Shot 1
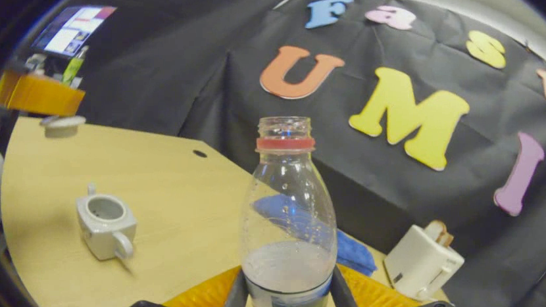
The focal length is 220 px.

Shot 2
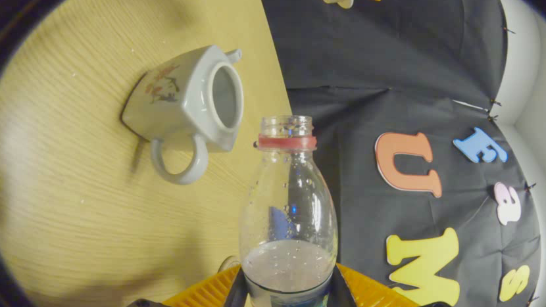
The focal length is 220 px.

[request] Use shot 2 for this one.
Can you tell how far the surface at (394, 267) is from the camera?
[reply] 51.2 centimetres
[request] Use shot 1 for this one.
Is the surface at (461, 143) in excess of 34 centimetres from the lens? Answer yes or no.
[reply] yes
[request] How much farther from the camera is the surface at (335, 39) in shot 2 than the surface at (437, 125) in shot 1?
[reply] 17.4 centimetres
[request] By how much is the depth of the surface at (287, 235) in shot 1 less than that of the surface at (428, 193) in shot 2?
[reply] 54.1 centimetres
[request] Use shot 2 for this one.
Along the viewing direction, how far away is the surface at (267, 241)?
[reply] 10.0 centimetres
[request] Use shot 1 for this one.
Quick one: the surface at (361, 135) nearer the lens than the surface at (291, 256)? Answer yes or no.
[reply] no
